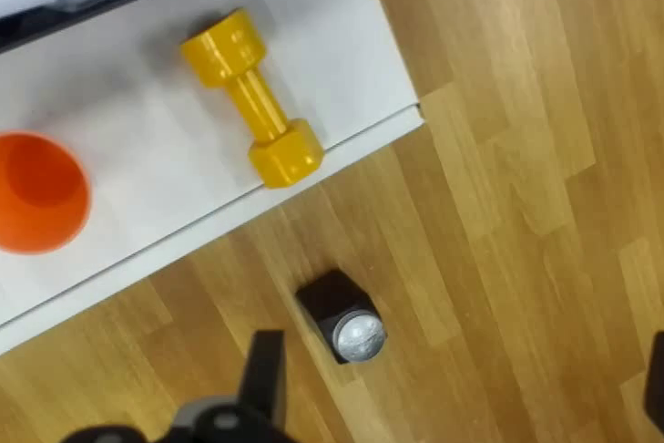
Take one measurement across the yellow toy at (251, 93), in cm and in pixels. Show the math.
Physical span ≈ 6.5 cm
Edge pixels: (211, 28), (304, 177)
Span in the image = sqrt((304 - 211)^2 + (177 - 28)^2) = 176 px
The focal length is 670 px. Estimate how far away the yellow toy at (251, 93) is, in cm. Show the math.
Distance from the camera = focal length * physical span / span in the image = 670 * 6.5 / 176 = 24.7 cm
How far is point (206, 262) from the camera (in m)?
0.413
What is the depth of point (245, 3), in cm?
26.7
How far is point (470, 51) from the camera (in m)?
0.423
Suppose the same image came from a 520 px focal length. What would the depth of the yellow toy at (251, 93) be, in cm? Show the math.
Distance from the camera = focal length * physical span / span in the image = 520 * 6.5 / 176 = 19.2 cm
